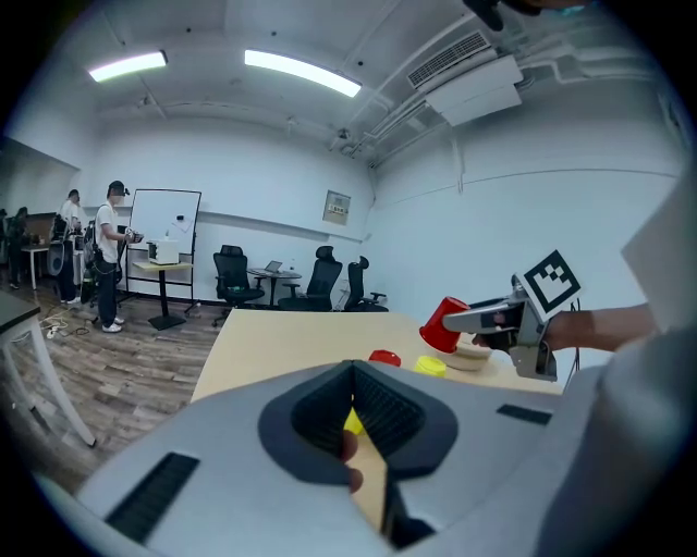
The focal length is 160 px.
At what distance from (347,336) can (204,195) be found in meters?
2.868

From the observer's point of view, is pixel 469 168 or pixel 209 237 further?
pixel 209 237

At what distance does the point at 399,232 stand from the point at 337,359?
225.0cm

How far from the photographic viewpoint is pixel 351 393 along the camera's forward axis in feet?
0.298

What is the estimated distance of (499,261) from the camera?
3.803 feet

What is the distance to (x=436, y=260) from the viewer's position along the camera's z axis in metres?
1.776

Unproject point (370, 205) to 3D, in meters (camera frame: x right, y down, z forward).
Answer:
(0.433, -1.465, 3.032)

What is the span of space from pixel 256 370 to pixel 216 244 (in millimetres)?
2650

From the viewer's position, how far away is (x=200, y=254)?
2.013 meters

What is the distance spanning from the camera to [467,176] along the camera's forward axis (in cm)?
139.7

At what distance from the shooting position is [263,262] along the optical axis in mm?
2484

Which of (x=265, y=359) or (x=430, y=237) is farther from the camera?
(x=430, y=237)

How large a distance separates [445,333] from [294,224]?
2701mm

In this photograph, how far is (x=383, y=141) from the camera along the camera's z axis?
7.626ft

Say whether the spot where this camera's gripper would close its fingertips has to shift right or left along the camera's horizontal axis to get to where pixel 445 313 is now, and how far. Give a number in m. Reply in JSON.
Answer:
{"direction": "right", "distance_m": 0.141}

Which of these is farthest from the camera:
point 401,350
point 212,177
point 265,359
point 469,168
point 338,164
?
point 338,164

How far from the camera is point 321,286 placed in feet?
6.661

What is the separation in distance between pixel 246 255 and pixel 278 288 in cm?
74.8

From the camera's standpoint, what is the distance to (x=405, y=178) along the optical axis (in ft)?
7.367

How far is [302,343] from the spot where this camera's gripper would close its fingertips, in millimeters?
466

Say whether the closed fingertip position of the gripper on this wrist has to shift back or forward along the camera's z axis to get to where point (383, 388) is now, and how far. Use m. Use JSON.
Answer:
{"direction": "back", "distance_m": 0.033}

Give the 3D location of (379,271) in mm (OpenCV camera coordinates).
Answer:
(511, -136, 2681)

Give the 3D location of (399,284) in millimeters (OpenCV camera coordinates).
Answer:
(716, 69, 2268)

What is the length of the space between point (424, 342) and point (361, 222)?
2.733m

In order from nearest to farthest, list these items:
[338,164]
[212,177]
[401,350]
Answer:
[401,350] → [212,177] → [338,164]

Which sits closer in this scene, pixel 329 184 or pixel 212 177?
pixel 212 177

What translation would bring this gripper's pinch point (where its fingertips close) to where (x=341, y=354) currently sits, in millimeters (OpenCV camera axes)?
(-31, 183, 382)
